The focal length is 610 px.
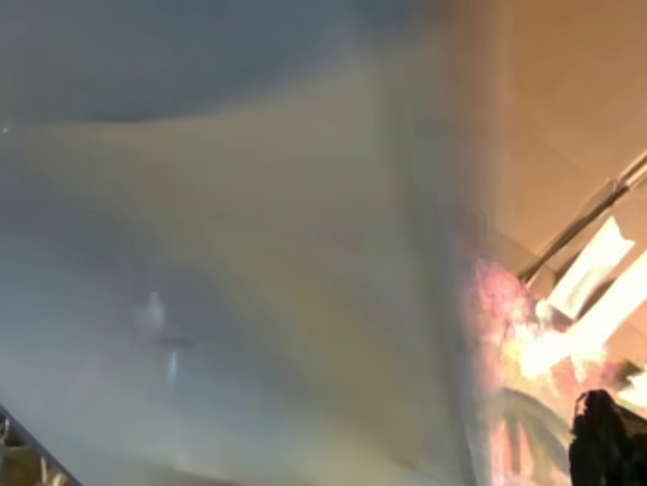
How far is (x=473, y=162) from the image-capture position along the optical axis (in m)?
0.913

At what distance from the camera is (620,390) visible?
101.9cm

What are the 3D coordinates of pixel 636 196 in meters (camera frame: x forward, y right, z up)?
(0.848, 0.430, 0.065)

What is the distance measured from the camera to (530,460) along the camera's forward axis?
3.868 ft

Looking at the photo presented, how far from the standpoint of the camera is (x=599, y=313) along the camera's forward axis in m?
0.961

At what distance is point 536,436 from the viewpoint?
44.86 inches

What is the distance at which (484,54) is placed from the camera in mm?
828

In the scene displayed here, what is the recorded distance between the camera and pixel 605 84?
79.2cm

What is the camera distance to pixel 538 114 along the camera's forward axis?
0.842 meters

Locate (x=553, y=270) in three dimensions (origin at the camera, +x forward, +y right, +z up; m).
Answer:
(0.953, 0.353, -0.042)

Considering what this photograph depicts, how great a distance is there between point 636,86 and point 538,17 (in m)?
0.153

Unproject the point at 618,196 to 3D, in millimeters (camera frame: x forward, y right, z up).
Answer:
(857, 409, 66)

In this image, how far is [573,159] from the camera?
855mm
